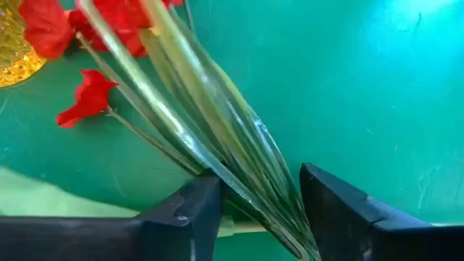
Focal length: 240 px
Quick one: in the hand's frame, is the red flower near x=92, y=91 up or down from the tool line, and how far, in m? No need to be exact.
Answer:
Around 0.04 metres up, I think.
Quick one: in the hand's frame, is the yellow vase near x=22, y=62 up or down from the tool line, and how far, in m? No need to be exact.
Answer:
Just 0.05 metres up.
Please estimate how far the yellow vase near x=22, y=62 lies ahead of the gripper tips along its pointing axis. Report lengths in m. No need to be exact.
Answer:
Around 0.01 metres to go.
Is the gripper to the left of the yellow vase near x=22, y=62 in the image? True or false?
Answer:
False.
Relative to my fingertips, how far to the side is the red flower near x=92, y=91, in m? No need to be exact.
Answer:
Maybe 0.07 metres to the left.
what depth is the red flower near x=92, y=91 at
Report lengths in m. No need to be exact.
Answer:
I'd say 0.10 metres.
